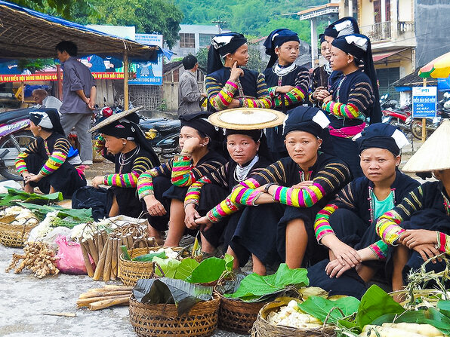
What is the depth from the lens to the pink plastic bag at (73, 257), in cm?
471.1
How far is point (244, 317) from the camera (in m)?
3.400
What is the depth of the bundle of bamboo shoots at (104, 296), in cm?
391.2
